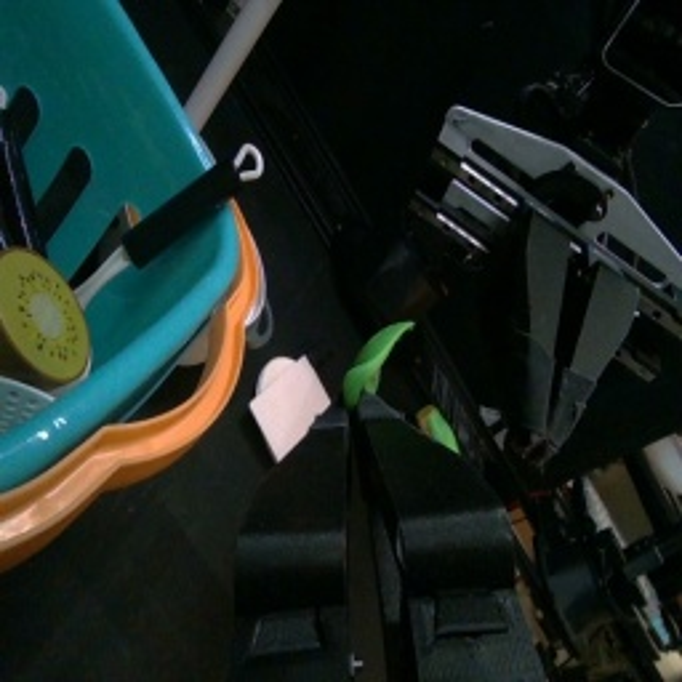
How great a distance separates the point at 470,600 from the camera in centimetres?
7.1

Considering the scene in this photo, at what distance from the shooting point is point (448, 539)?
0.072 m

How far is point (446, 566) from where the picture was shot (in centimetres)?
7.1

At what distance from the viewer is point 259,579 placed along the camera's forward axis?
69 millimetres

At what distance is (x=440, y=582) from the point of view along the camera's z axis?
0.071 metres

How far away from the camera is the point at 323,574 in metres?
0.070

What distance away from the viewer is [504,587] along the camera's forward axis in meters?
0.072

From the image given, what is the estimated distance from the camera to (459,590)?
71 millimetres
